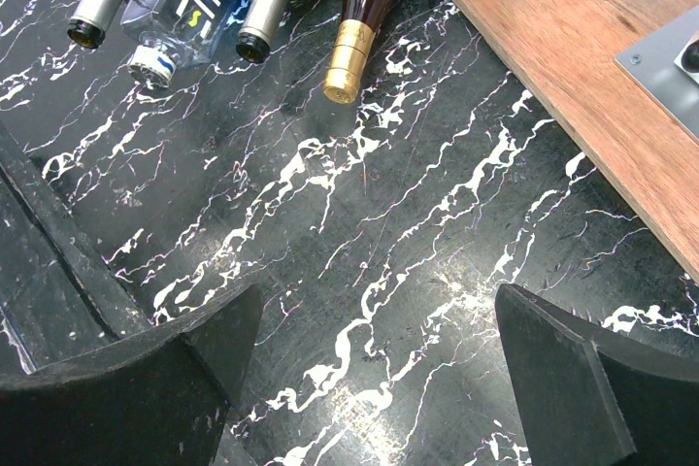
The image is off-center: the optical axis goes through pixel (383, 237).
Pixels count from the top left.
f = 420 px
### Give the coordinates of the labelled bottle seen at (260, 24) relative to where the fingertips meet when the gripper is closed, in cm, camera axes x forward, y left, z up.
(20.9, 10.3, 20.1)

